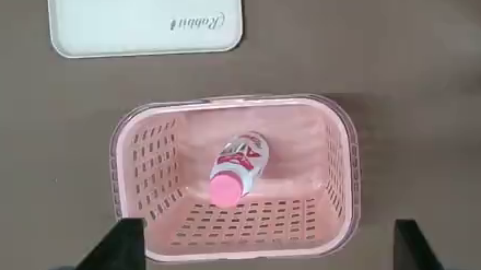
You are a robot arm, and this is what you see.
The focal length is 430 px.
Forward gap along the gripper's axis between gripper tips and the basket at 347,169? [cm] About 33.5 cm.
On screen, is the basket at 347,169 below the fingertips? No.
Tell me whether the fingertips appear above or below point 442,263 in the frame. Above.
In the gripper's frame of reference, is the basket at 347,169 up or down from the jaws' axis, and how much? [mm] Down: 88 mm.
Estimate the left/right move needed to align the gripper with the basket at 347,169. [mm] Right: 64 mm.
